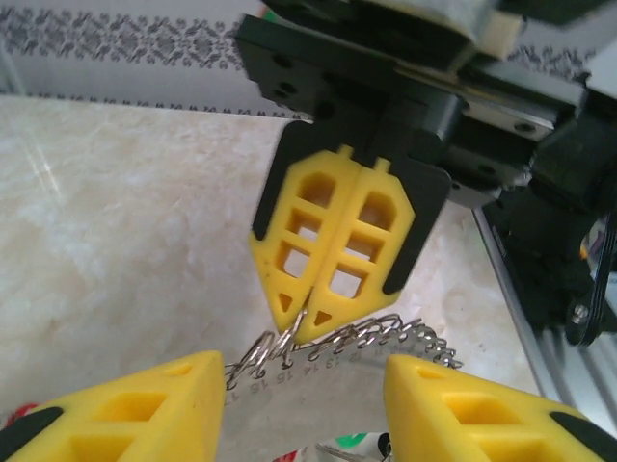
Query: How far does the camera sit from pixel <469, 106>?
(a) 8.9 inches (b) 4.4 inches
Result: b
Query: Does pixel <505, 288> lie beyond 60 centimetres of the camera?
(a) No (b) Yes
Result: a
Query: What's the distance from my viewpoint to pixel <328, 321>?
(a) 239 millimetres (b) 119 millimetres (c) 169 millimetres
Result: b
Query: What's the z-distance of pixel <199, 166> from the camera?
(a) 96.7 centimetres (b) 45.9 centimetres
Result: b
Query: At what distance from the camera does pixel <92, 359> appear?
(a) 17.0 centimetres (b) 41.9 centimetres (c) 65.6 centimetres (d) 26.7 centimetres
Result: d
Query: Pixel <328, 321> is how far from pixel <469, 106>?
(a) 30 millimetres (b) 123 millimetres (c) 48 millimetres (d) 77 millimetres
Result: d
